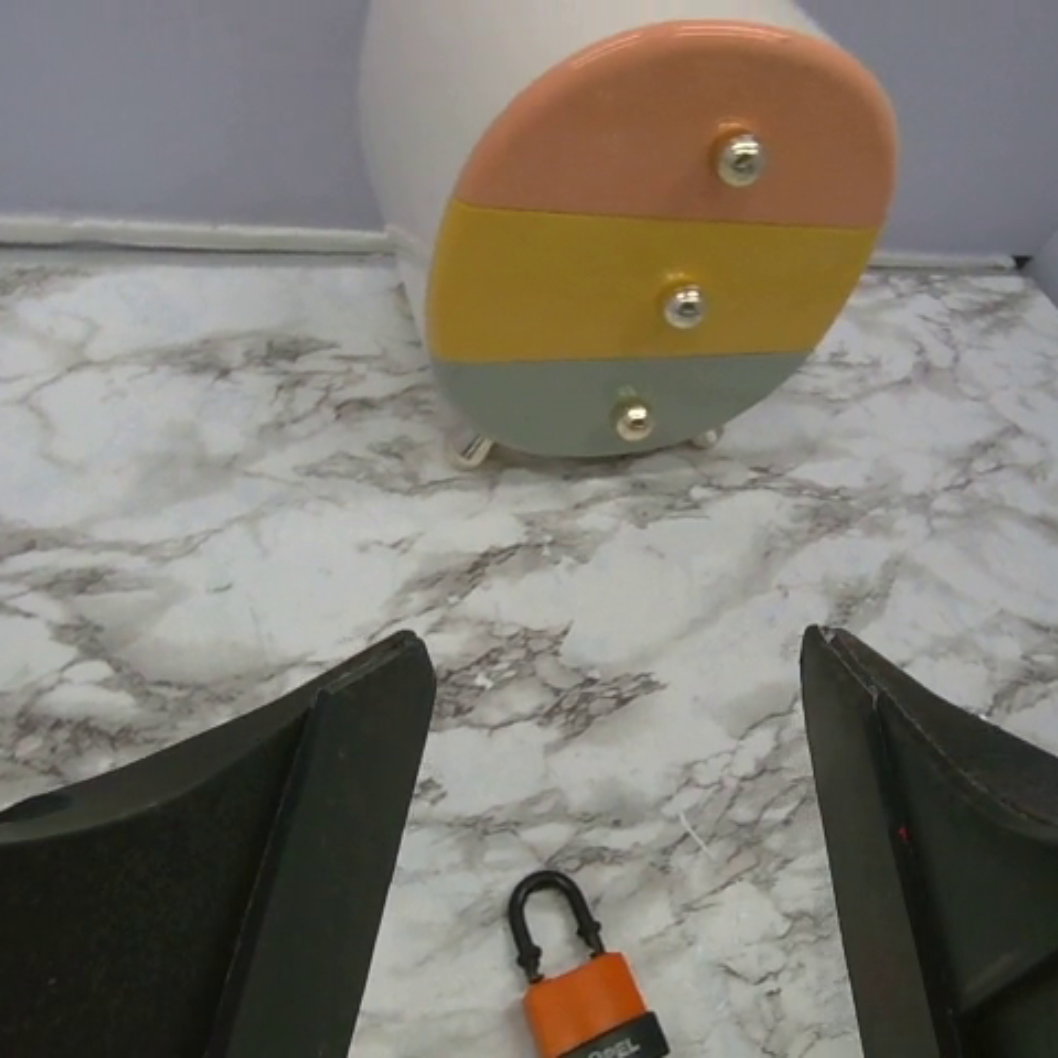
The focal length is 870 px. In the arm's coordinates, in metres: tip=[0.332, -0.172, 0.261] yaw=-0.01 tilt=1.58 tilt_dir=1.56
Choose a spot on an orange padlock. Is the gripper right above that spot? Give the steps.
Orange padlock: at (587, 1012)
Where the gripper would land: (447, 987)
Gap right in the image ≈ 0.050 m
Gap up in the image ≈ -0.010 m
Image right, in the arm's axes = (cos(yaw), sin(yaw)) = (cos(-0.01), sin(-0.01)) = (1.000, -0.010)
Image up, in the arm's axes = (-sin(yaw), cos(yaw)) = (0.010, 1.000)
Move = gap right · image right + gap up · image up = 0.050 · (1.000, -0.010) + (-0.010) · (0.010, 1.000) = (0.050, -0.011) m
Target = tip + move = (0.332, -0.172) + (0.050, -0.011) = (0.382, -0.183) m
Length of the move = √(0.050² + (-0.011)²) = 0.051 m
Lined up (within 0.02 m)? 0.051 ≥ 0.02, so no
